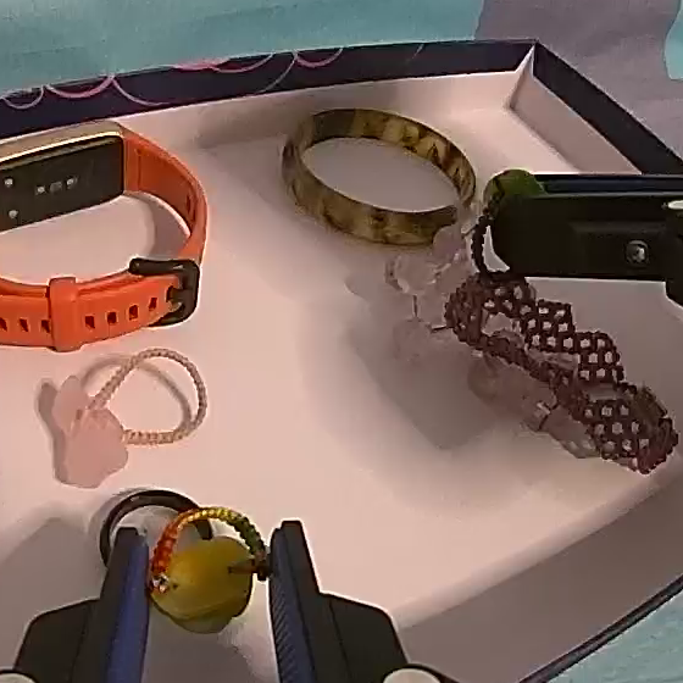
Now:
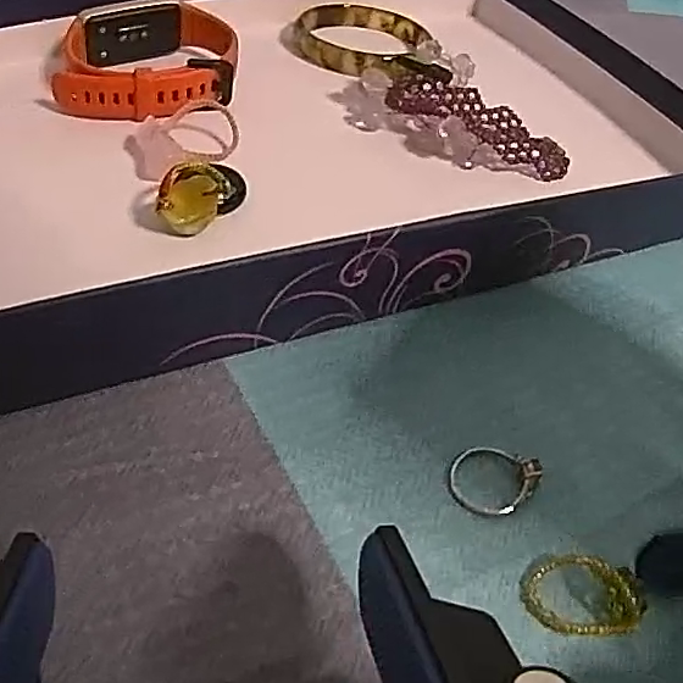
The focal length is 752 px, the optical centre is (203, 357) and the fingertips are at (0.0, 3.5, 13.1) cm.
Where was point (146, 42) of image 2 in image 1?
[75, 192]
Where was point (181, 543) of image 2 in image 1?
out of view
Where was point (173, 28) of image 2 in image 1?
[113, 171]
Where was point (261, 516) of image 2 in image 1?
out of view
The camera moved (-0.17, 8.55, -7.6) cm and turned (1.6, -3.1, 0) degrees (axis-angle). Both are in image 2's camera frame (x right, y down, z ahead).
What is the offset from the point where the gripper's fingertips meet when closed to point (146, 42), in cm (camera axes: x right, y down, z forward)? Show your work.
Same point in image 1: (75, 192)
Lens distortion: too large to triangulate
Depth: about 28.2 cm
Right of the camera: about -2.3 cm
Down from the camera: about -12.6 cm
Offset = (right, down, depth) - fingertips = (-2.3, -12.6, 28.2) - (0.0, 3.5, 13.1) = (-2.3, -16.1, 15.1) cm
Is that point where the fingertips would close? no
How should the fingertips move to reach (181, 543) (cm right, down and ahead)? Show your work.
Same point in image 1: out of view, so can't triangulate
Depth: about 14.9 cm
Right of the camera = (x - centre x) * depth / focal length = (181 - 203) * 14.9 / 752 = -0.4 cm
Down from the camera = (y - centre y) * depth / focal length = (543 - 357) * 14.9 / 752 = 3.7 cm
Offset = (right, down, depth) - fingertips = (-0.4, 3.7, 14.9) - (0.0, 3.5, 13.1) = (-0.4, 0.2, 1.8) cm
Is that point where the fingertips would close? no
